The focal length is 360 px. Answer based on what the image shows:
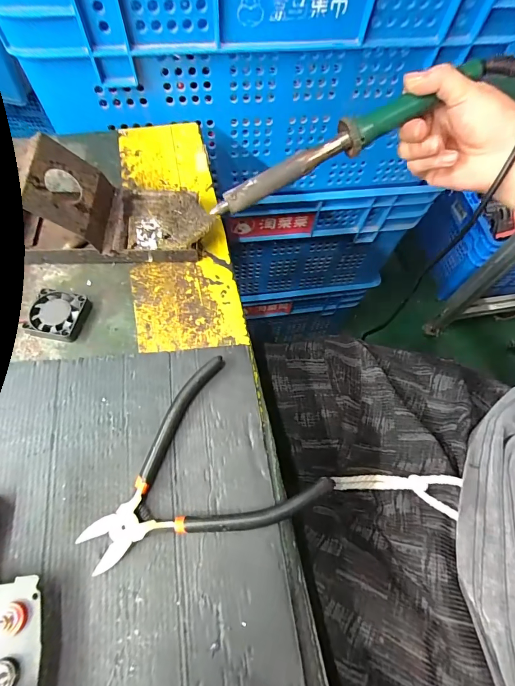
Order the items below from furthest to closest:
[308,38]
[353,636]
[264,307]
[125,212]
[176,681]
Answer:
[264,307] > [308,38] > [125,212] > [353,636] > [176,681]

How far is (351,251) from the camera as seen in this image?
72.8cm

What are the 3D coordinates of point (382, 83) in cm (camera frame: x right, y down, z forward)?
(14.9, -31.0, 42.7)

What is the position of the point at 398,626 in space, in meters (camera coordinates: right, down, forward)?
(0.107, 0.215, 0.271)

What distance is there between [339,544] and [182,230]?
307 millimetres

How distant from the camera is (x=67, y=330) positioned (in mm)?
285

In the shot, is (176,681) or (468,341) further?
(468,341)

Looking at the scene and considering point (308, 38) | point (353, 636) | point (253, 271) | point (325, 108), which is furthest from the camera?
point (253, 271)

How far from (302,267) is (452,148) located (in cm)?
41.2

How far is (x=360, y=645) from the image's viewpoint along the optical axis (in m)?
0.28

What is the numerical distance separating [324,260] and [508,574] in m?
0.59

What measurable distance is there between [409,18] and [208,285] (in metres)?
0.35

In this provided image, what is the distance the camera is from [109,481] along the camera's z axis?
24.4 cm

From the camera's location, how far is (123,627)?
0.21 meters

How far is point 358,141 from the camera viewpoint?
1.021 ft

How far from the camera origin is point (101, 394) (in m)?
0.27

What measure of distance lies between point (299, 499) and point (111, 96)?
1.480 ft

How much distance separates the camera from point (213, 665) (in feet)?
0.67

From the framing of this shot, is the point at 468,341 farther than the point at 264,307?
Yes

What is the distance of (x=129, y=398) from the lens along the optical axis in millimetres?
269

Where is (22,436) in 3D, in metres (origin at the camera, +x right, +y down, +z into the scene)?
(-0.166, 0.066, 0.252)

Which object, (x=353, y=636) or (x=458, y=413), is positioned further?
(x=458, y=413)

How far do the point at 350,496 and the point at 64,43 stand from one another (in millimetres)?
520
